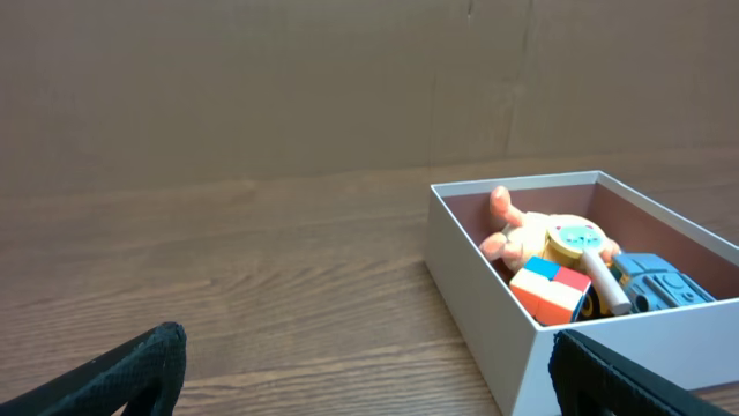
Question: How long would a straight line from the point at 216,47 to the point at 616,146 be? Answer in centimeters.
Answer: 70.7 centimeters or so.

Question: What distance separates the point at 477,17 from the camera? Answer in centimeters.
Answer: I'd say 54.5 centimeters.

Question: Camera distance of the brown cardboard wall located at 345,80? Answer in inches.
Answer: 21.7 inches.

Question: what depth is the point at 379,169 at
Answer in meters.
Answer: The camera is 0.629 meters from the point at 379,169.

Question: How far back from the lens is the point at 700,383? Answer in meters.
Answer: Depth: 0.266 meters.

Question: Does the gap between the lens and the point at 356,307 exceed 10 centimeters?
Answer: Yes.

